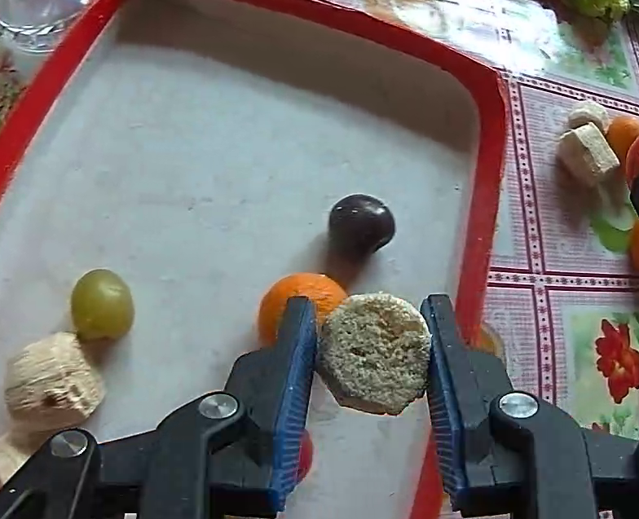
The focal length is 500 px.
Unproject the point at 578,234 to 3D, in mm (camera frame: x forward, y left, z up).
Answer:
(241, -136, 10)

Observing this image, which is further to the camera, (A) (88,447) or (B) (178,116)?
(B) (178,116)

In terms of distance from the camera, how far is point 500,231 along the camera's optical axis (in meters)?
0.23

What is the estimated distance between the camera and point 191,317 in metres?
0.20

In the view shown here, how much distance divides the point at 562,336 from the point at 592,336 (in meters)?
0.02

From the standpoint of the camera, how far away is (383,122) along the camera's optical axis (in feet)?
0.78

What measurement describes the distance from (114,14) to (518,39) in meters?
0.24

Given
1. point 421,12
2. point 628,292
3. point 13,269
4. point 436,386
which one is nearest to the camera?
point 436,386

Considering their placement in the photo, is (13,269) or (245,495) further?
(13,269)

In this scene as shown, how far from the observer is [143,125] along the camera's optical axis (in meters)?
0.22

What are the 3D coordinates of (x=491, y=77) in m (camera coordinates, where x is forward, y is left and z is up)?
(0.225, -0.084, 0.089)

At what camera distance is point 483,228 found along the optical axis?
0.21m

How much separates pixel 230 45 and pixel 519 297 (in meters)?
0.19

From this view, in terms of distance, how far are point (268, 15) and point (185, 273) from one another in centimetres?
13.6

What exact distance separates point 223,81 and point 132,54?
2.05 inches

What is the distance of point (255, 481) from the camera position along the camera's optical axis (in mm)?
70

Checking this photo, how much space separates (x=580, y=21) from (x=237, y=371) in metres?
0.34

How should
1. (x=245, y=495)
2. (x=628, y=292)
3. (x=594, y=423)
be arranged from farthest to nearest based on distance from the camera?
(x=628, y=292), (x=594, y=423), (x=245, y=495)

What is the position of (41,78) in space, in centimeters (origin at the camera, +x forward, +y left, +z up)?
(18.6, 12.5, 7.4)

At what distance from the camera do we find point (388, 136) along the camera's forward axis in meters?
0.24

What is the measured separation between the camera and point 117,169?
210 millimetres

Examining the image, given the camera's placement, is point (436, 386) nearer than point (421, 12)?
Yes

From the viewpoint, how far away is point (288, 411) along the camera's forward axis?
0.271ft
